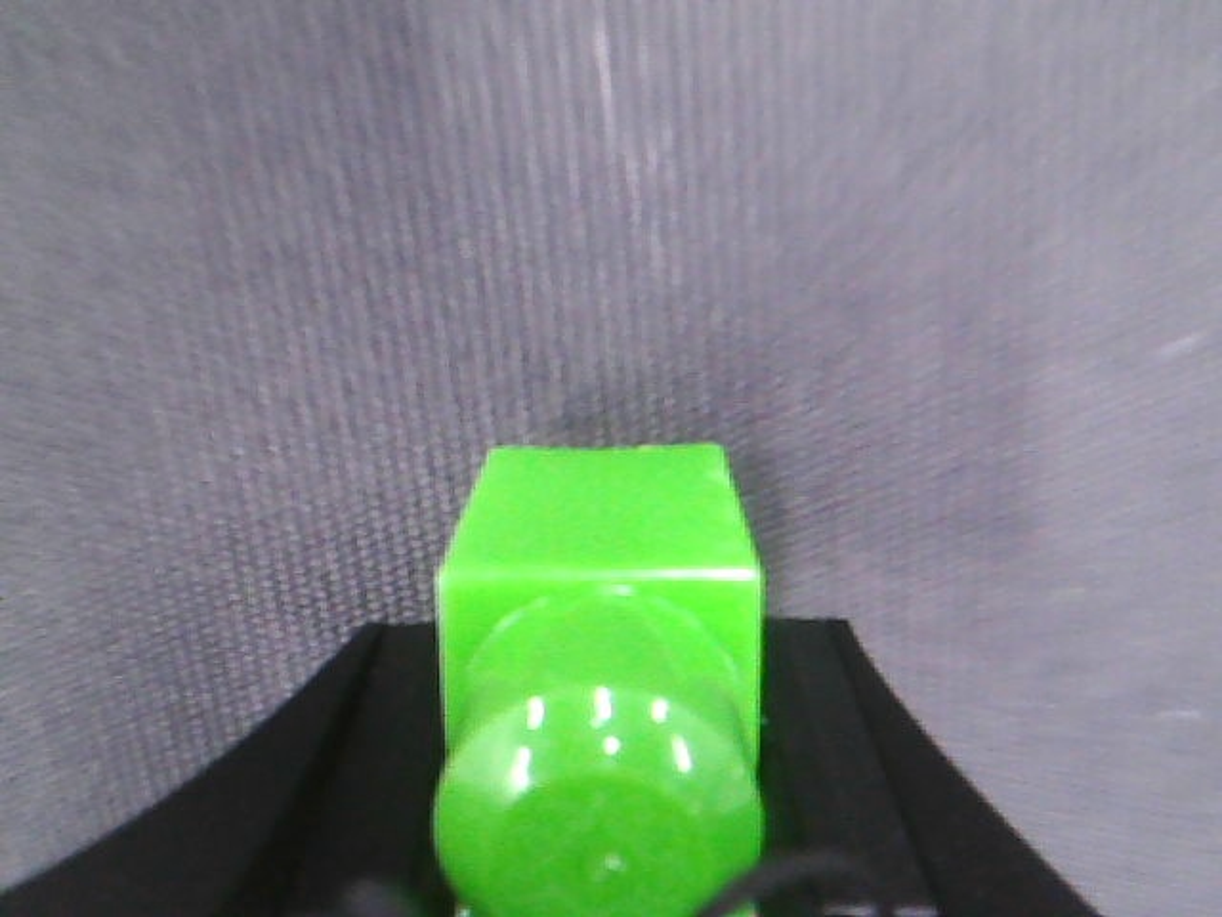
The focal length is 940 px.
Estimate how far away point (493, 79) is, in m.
0.128
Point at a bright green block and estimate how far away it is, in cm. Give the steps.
Pixel: (600, 583)
Edge pixels: (443, 681), (758, 681)
Size in the image = 758 − 443 = 315 px
True size ≈ 2.9 cm
Depth = focal length × true size / size in the image = 940 × 2.9 / 315 = 8.7 cm
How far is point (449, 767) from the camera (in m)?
0.076
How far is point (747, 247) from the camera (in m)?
0.133
